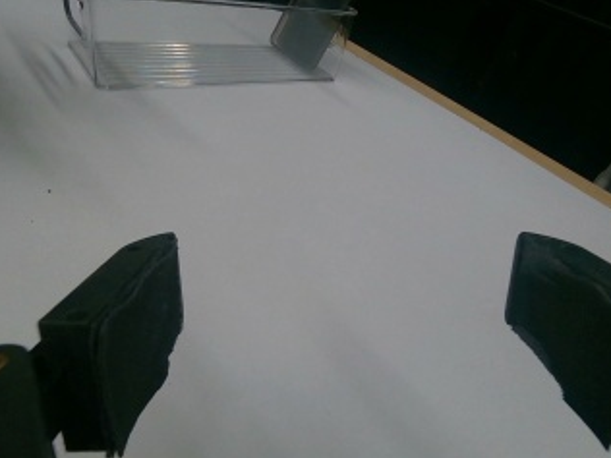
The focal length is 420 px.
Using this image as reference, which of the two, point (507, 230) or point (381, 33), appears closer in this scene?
point (507, 230)

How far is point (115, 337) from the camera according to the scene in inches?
2.60

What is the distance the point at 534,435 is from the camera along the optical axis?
0.189 m

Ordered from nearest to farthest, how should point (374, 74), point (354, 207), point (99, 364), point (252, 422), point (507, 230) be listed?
point (99, 364) → point (252, 422) → point (354, 207) → point (507, 230) → point (374, 74)

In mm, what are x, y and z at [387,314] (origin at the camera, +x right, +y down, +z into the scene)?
(44, 45, 225)

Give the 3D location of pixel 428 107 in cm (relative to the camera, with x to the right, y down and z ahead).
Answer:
(14.0, -13.9, 47.9)

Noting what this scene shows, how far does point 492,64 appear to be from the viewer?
1.440 m

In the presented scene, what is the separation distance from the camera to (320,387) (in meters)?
0.183

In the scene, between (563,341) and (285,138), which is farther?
(285,138)

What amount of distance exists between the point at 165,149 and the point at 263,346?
0.167 meters

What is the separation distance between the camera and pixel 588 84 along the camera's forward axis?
149.6 cm

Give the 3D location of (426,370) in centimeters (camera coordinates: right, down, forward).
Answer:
(5.8, 6.8, 20.3)

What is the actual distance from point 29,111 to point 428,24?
1493 millimetres

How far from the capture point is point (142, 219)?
0.234 metres

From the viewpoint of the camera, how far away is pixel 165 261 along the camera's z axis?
8.5 centimetres

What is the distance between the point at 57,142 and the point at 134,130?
51 millimetres

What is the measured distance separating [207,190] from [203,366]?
0.407 feet

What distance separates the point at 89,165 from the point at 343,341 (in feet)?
0.611

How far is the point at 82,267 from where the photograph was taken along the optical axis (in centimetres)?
20.0

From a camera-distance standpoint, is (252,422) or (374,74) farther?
(374,74)

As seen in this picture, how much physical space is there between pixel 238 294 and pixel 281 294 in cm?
2.2

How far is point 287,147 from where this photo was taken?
0.332m

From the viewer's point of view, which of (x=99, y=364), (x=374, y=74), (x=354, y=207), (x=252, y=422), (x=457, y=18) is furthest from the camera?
(x=457, y=18)
